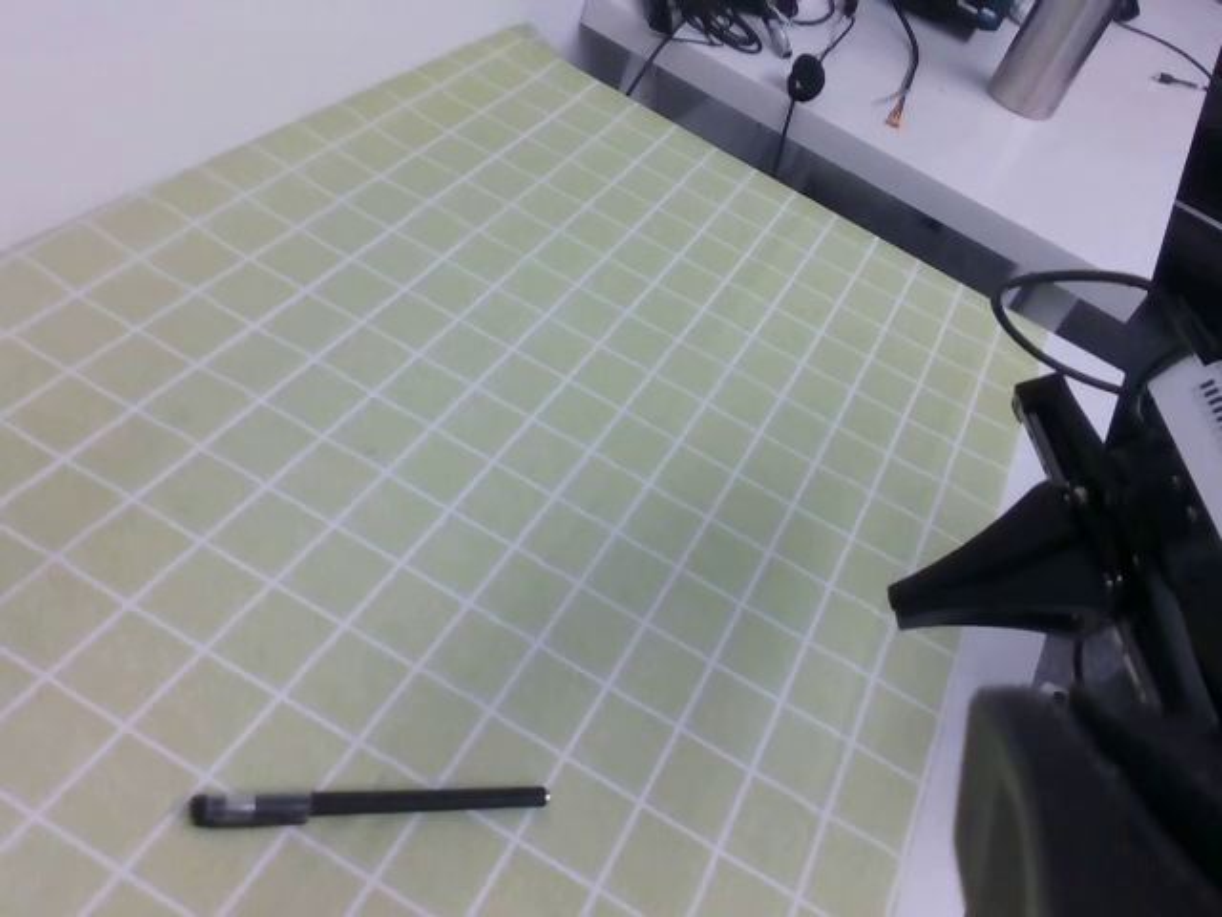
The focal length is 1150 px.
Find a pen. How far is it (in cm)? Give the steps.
Location: (367, 805)
Edge pixels: (189, 810), (544, 804)
Size in pixels = √((544 - 189)² + (810 - 804)²) = 355 px
True size ≈ 14.5 cm
Depth = focal length · true size / size in pixels = 1150 · 14.5 / 355 = 47.0 cm
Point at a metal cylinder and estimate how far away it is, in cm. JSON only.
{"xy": [1049, 39], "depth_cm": 100.2}
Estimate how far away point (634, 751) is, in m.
0.539
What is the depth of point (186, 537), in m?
0.539
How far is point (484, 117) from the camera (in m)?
0.890
